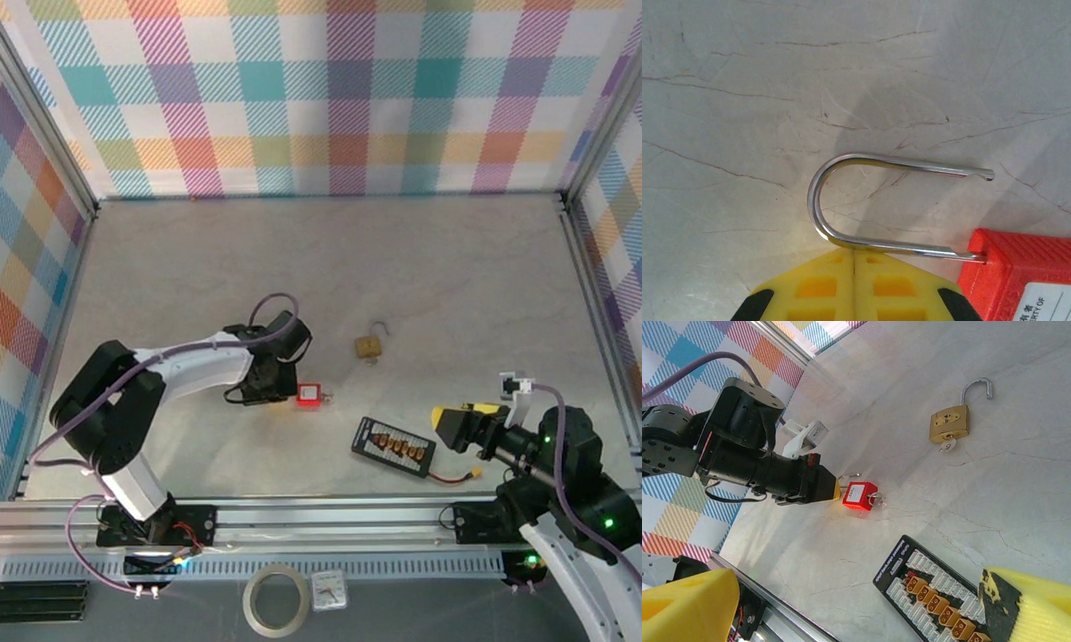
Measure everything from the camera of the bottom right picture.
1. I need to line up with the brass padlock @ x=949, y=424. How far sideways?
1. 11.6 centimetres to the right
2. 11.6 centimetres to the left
1
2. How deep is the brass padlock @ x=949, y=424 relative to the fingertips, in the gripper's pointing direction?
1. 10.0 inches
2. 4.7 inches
1
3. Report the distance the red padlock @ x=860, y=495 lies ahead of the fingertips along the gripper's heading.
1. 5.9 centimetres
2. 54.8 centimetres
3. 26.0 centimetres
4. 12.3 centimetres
3
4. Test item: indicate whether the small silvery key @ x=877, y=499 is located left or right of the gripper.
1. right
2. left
1
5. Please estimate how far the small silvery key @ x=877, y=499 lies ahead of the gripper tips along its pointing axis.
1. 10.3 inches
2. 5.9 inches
1
